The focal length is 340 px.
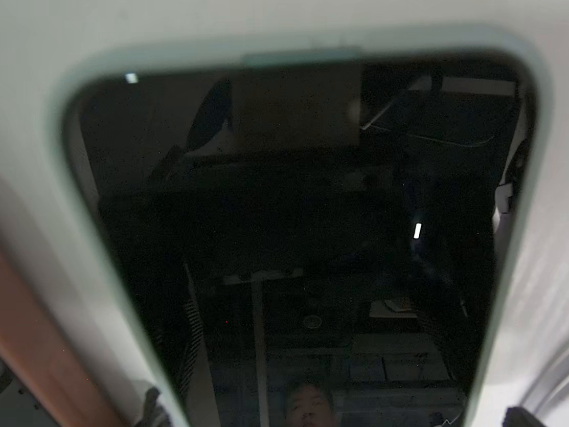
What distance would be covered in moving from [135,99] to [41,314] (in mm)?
50

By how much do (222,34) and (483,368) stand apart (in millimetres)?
95

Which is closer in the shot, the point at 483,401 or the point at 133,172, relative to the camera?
the point at 133,172

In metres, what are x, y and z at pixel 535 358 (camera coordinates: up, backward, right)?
(-0.037, -0.081, 0.068)

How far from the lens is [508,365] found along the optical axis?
83mm

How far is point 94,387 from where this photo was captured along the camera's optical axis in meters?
0.091

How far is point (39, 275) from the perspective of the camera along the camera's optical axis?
7.6 centimetres

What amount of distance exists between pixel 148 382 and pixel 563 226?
0.342 feet

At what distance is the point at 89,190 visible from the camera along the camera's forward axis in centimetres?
6.8

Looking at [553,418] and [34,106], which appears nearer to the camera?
[34,106]

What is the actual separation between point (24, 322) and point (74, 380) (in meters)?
0.018

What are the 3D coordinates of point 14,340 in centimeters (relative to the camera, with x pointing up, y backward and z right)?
(-2.3, -7.5, -5.1)

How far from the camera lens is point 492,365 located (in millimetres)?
83

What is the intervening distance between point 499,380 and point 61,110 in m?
0.114

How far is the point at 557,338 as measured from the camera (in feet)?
0.255

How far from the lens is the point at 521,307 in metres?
0.074

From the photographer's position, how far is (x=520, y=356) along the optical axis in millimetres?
81

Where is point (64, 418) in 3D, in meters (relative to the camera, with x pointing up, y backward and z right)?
(-0.043, -0.084, -0.048)

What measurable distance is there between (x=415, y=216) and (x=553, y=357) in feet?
0.197

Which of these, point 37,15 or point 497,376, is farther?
point 497,376

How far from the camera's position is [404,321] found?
0.078 metres
